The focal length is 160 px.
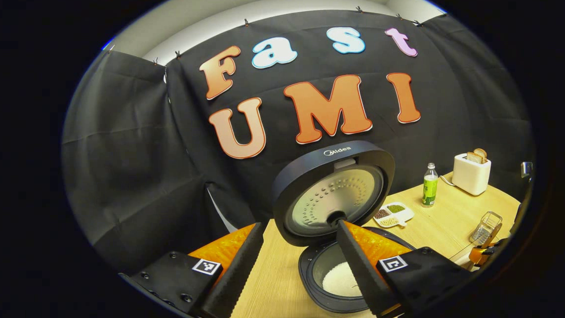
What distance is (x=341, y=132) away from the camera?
0.638 m

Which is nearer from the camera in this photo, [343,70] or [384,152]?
[384,152]

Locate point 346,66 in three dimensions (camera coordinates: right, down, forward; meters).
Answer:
(0.279, -0.472, 0.549)

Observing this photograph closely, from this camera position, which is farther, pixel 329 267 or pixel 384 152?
pixel 329 267

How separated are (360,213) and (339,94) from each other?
0.545m

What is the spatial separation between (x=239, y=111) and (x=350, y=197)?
673 millimetres

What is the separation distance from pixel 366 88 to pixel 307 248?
71.3 cm

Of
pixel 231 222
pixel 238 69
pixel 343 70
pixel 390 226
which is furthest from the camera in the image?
pixel 231 222

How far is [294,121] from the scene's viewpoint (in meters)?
0.676

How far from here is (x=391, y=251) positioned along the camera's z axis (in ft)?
0.226

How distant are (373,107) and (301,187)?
23.83 inches

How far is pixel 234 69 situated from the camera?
681 mm

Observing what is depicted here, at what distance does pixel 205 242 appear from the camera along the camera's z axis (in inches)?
29.10

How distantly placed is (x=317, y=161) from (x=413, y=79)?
808mm

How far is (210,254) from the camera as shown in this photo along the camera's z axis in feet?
0.262

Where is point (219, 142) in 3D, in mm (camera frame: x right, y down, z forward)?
(-351, -104, 825)

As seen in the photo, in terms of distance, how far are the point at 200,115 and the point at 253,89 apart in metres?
0.397

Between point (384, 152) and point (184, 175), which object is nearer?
point (384, 152)

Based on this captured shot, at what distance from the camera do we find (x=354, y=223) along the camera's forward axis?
30.4cm

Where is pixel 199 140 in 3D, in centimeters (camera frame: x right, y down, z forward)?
(-50.7, -12.3, 85.8)

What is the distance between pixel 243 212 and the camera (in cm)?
99.7

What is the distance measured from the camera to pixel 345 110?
605 millimetres

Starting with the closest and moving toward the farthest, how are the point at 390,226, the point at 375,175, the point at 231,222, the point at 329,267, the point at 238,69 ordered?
1. the point at 375,175
2. the point at 329,267
3. the point at 390,226
4. the point at 238,69
5. the point at 231,222
